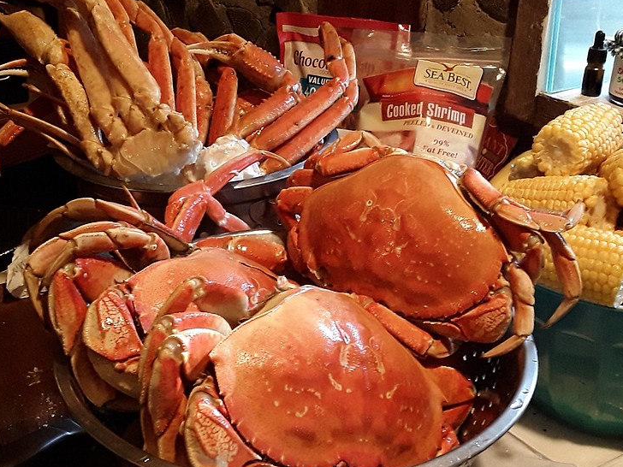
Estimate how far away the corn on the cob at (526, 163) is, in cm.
87.8
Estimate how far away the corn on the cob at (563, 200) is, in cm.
76.1
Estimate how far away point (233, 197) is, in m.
0.946
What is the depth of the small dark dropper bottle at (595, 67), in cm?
104.4
